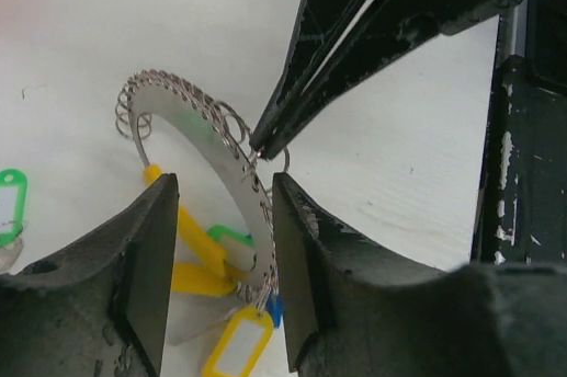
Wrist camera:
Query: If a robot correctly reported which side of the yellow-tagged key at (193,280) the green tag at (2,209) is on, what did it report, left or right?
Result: left
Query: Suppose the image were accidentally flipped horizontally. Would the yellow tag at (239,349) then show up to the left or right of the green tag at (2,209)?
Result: left
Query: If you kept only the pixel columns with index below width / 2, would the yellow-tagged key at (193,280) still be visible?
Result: yes
